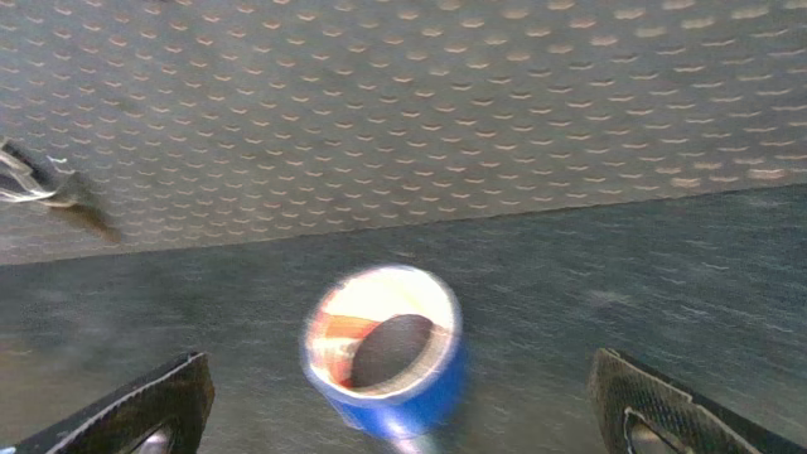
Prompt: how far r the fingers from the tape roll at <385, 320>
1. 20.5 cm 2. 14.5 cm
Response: 1

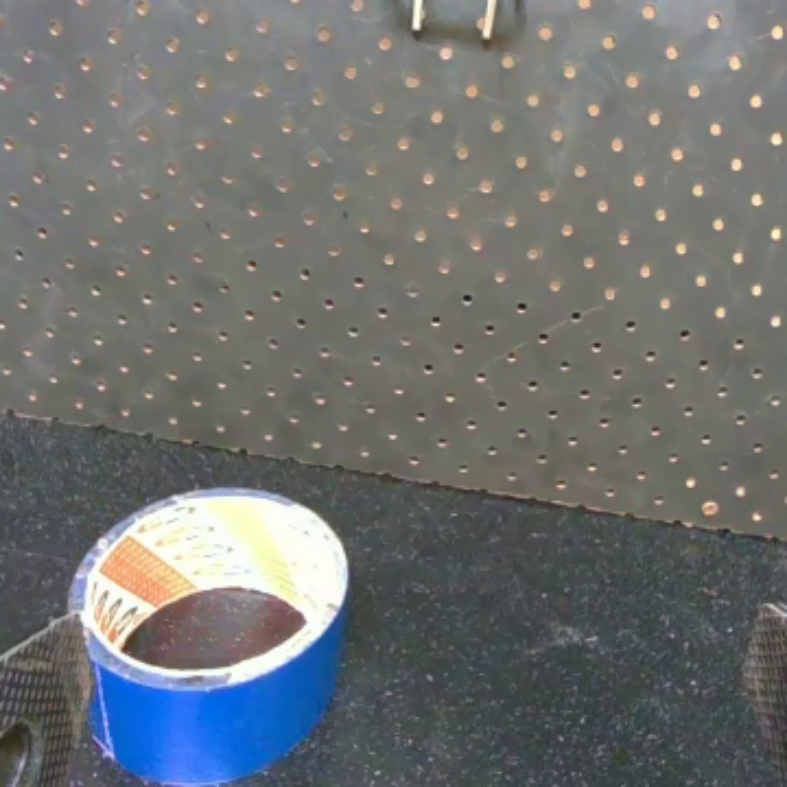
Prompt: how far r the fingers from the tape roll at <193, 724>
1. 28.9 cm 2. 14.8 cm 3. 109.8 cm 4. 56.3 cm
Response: 2

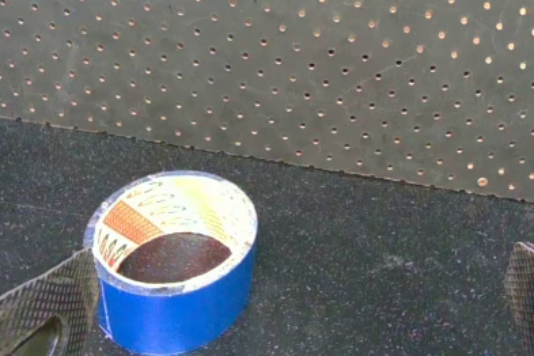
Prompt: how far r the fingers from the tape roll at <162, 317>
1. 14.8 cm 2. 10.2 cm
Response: 1

